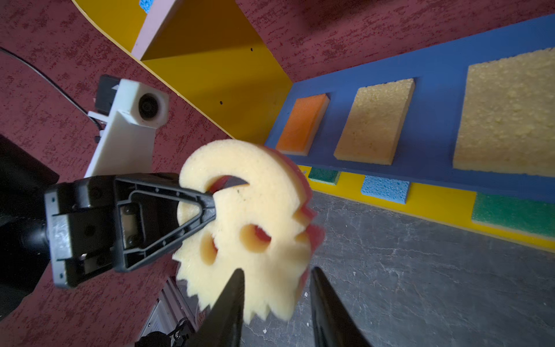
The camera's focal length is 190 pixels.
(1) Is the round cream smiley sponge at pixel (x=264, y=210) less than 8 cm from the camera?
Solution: No.
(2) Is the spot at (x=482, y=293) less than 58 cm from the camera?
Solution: Yes.
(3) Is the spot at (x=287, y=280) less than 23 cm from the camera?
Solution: Yes.
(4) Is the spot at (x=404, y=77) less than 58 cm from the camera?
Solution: Yes.
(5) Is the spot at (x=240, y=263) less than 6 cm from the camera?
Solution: No.
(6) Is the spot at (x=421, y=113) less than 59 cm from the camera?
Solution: Yes.
